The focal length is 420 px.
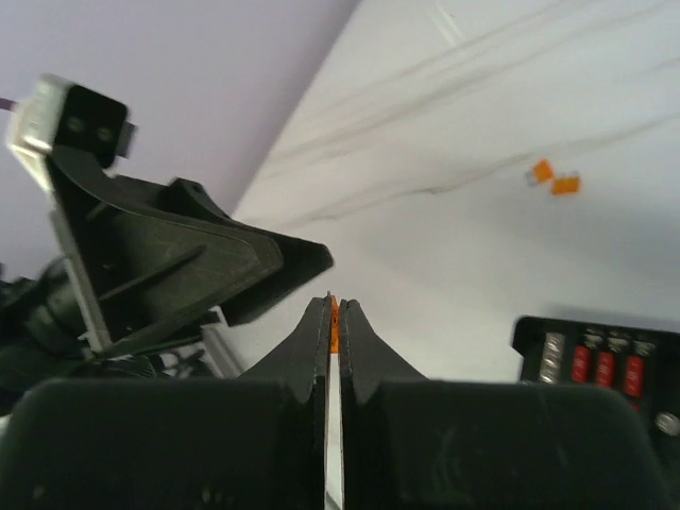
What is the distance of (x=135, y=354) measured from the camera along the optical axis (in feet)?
0.626

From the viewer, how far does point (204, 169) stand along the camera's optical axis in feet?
2.401

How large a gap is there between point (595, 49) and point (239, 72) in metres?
0.534

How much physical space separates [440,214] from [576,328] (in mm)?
174

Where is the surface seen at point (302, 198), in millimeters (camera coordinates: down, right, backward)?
(-82, -56, -576)

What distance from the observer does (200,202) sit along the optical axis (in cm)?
24.9

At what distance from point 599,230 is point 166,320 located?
0.274 metres

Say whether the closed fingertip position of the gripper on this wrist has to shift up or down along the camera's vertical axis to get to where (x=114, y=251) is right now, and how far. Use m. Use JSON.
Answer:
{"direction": "up", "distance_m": 0.021}

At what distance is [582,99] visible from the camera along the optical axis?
33.2cm

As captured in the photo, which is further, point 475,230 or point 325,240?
point 325,240

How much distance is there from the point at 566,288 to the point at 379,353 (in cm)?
23.7

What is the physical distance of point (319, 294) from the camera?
0.466m

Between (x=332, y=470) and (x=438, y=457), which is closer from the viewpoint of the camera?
(x=438, y=457)

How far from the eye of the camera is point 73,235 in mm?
182

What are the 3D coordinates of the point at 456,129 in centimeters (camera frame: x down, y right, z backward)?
(-13.0, 11.4, -41.9)

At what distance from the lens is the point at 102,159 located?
0.247 meters

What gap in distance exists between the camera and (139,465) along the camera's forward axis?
0.097 feet

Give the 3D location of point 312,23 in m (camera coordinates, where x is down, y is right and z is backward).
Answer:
(-0.404, -0.052, -0.716)

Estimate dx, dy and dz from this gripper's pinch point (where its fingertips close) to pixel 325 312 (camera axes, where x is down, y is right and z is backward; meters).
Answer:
(-0.002, 0.001, 0.025)

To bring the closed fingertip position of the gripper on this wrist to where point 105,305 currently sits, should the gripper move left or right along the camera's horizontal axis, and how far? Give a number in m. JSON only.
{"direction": "left", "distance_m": 0.095}

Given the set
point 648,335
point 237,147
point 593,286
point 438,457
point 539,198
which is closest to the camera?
point 438,457

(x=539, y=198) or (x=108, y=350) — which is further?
(x=539, y=198)

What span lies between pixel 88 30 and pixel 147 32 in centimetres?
7.5

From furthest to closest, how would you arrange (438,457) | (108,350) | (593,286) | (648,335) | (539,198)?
(539,198)
(593,286)
(648,335)
(108,350)
(438,457)

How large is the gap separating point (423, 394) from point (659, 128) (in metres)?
0.340

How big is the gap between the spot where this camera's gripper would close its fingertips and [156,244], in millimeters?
86

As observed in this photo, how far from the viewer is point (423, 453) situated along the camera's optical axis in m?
0.030
